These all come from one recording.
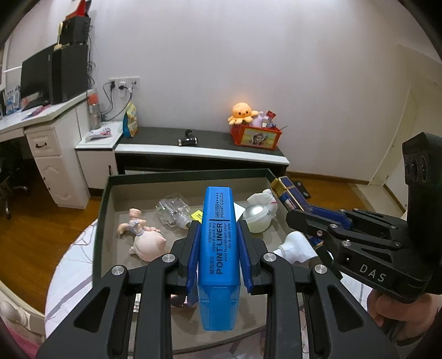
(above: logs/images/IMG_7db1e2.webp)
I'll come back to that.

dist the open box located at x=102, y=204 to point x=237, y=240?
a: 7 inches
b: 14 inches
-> a
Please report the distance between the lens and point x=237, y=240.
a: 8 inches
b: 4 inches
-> b
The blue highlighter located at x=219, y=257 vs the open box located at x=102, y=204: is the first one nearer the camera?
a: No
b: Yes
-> b
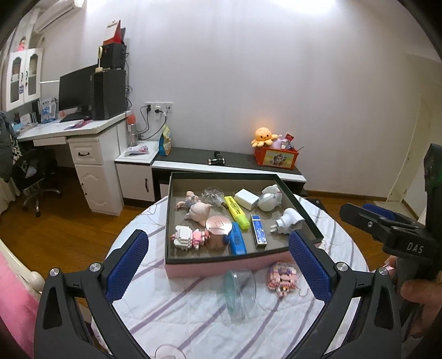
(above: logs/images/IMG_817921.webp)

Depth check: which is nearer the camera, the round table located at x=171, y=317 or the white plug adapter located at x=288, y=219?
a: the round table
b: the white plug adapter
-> a
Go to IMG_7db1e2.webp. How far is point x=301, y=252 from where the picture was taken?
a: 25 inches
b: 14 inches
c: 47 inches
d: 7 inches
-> d
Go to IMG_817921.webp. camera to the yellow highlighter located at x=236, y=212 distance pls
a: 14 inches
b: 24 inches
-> a
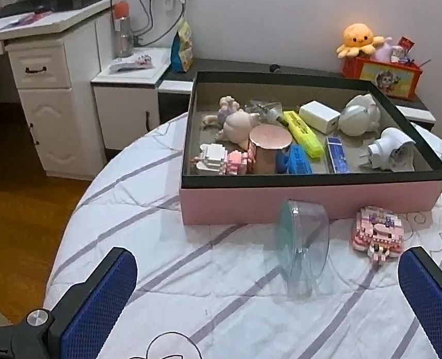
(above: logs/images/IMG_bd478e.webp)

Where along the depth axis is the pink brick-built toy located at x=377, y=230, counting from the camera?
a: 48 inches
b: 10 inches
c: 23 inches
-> b
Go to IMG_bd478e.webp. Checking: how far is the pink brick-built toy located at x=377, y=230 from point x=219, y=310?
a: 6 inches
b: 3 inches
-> a
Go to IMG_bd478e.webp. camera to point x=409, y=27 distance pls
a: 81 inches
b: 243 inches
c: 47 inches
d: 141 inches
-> c
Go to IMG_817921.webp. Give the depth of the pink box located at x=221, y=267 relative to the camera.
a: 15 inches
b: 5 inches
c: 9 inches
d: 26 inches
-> c
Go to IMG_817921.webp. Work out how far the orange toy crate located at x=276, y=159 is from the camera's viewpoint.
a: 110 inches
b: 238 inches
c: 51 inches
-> c
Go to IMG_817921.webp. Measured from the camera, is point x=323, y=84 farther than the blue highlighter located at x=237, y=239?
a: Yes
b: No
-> a
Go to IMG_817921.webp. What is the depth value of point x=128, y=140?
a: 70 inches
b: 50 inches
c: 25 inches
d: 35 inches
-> b
